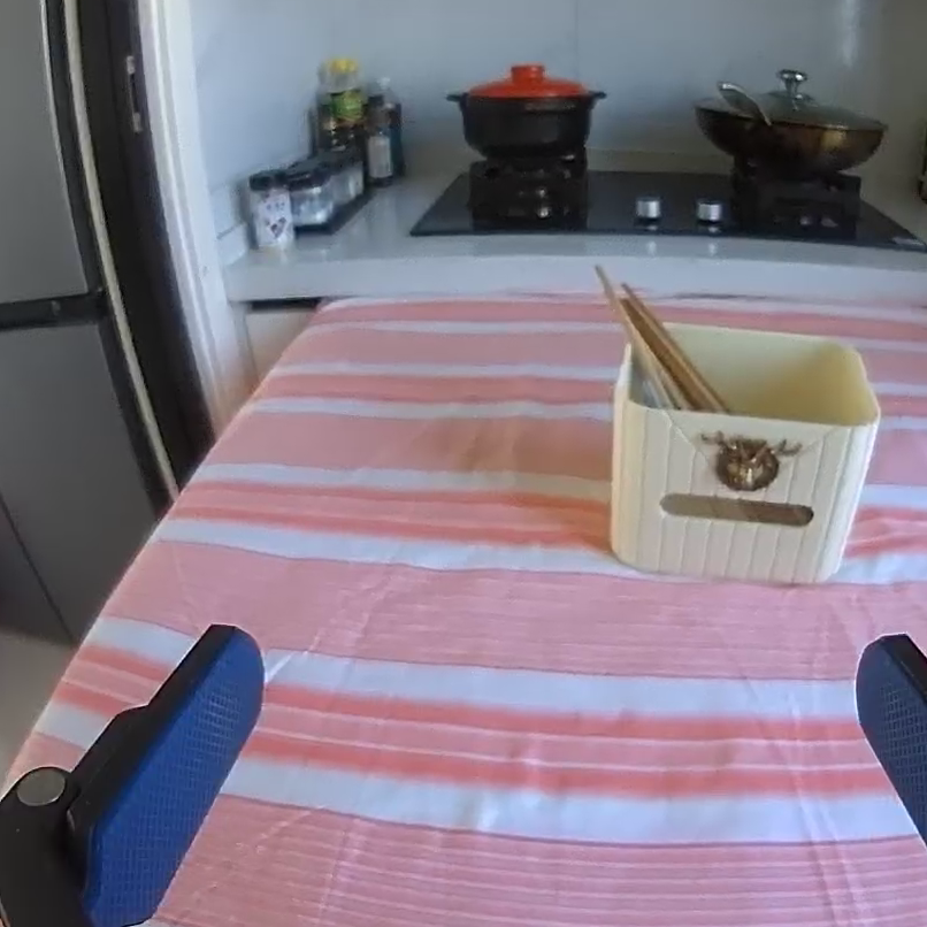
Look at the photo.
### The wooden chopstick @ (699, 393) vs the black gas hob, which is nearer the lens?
That's the wooden chopstick.

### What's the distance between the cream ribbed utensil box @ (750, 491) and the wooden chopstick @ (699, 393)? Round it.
About 4 in.

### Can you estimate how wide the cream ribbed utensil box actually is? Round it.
Maybe 6 in.

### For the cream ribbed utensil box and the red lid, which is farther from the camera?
The red lid, it's more distant.

